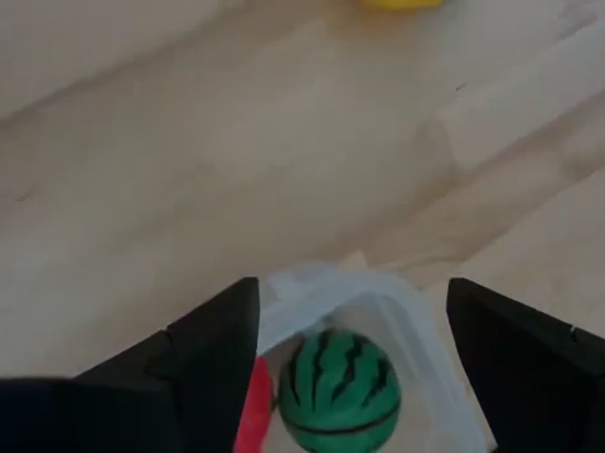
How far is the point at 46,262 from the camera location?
193mm

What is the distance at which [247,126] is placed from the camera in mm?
204

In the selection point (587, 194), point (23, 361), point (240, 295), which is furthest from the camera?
point (587, 194)

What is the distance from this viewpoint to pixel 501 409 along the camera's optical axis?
8.0 centimetres

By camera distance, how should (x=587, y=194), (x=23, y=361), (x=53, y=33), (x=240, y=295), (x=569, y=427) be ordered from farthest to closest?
(x=587, y=194) > (x=23, y=361) > (x=53, y=33) > (x=240, y=295) > (x=569, y=427)

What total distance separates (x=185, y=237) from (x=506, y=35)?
21.3 cm

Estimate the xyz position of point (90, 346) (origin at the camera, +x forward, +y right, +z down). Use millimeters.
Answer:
(205, -106, 60)

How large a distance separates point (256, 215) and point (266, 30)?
9.1cm

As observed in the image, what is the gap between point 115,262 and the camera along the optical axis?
20.1 centimetres

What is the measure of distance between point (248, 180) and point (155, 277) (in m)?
0.07

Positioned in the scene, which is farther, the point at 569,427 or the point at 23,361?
the point at 23,361

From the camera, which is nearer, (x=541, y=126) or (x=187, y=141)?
(x=187, y=141)

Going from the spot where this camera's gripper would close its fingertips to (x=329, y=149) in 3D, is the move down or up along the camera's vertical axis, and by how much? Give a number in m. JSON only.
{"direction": "up", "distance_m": 0.061}

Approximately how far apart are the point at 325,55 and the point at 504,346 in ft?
0.57

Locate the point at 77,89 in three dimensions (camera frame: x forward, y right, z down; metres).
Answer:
(0.182, -0.098, -0.060)

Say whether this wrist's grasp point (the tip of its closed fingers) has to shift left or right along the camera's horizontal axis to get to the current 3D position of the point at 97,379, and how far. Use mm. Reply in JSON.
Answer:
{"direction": "left", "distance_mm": 43}

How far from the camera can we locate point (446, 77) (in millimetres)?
227

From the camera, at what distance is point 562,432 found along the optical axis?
62mm

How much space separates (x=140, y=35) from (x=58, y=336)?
0.15 meters

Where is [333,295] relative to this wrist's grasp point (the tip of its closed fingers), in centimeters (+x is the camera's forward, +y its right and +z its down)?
(3.6, -0.3, 0.4)

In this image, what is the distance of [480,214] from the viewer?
0.25 meters

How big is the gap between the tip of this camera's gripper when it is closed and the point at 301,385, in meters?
0.09

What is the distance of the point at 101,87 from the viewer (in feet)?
0.60

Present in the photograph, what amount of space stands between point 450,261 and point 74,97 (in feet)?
0.72

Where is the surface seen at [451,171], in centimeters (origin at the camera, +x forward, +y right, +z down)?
(24.0, 8.9, -3.3)

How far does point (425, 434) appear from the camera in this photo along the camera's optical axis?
0.907 ft

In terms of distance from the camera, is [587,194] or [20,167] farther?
[587,194]
